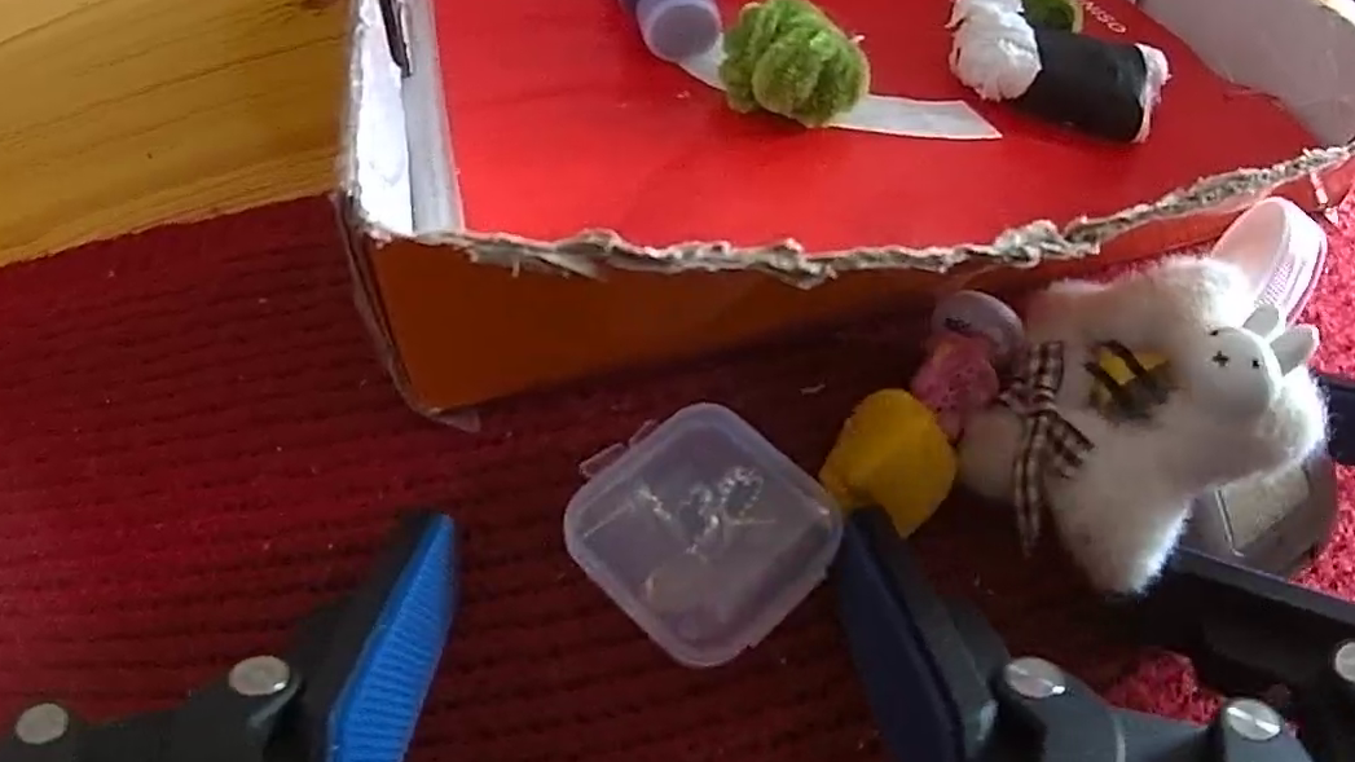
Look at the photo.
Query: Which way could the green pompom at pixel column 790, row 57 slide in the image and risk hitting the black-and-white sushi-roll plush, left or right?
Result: right
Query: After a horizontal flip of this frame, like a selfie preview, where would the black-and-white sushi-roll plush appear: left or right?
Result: left
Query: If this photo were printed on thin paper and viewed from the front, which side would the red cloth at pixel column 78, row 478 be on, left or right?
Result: left
